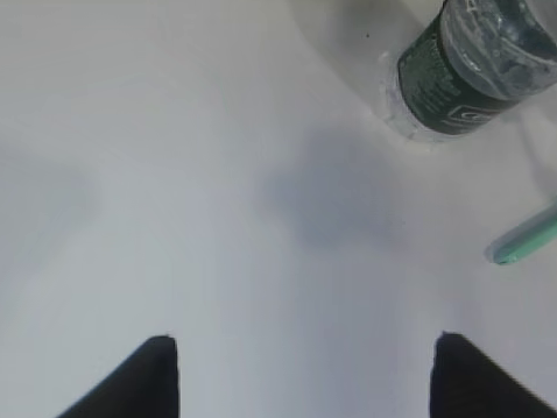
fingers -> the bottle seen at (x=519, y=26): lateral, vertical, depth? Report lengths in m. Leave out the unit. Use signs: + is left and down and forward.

-0.083, -0.065, +0.134

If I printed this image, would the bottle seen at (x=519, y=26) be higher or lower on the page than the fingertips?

higher

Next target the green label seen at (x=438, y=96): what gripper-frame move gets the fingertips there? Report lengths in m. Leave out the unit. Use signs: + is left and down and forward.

-0.065, -0.032, +0.179

